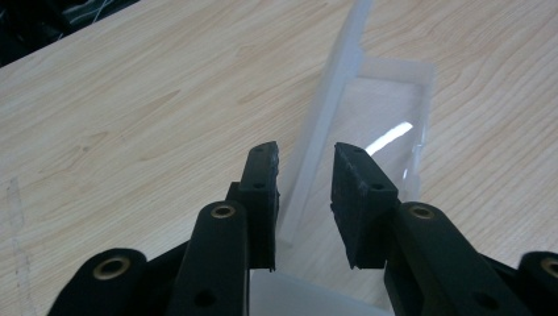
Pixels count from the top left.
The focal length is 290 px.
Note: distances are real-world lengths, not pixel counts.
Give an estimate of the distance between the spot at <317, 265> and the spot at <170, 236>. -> About 9.7 centimetres.
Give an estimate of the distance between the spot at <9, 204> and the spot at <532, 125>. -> About 38.3 centimetres.
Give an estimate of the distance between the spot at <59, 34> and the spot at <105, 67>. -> About 144.0 centimetres.
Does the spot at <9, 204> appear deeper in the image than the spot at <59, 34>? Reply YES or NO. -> NO.
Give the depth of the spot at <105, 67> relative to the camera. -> About 29.6 centimetres.
